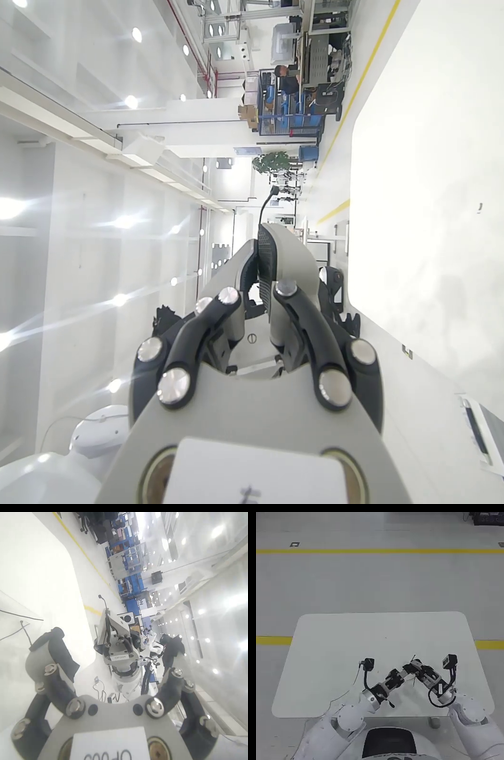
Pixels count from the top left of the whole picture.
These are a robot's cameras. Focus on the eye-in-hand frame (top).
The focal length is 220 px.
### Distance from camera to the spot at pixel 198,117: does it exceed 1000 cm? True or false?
false

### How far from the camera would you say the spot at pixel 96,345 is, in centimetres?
I'd estimate 458 cm.

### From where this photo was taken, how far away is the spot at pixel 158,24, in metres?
Around 4.78 m.

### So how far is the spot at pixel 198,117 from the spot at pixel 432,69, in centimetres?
Somewhere around 548 cm.

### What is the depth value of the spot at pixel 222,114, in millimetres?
Depth: 4606 mm.

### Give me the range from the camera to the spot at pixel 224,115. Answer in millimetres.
4602 mm from the camera.

